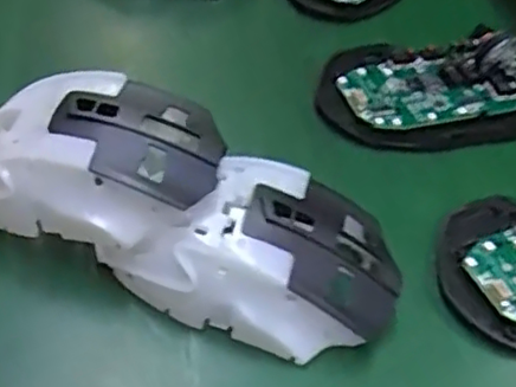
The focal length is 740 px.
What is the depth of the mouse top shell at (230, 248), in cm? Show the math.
Edges: (99, 246), (370, 341)
Physical size ≈ 10.7 cm
Apparent size = √((370 - 99)² + (341 - 246)²) = 287 px
Distance = focal length · physical size / apparent size = 740 · 10.7 / 287 = 27.6 cm
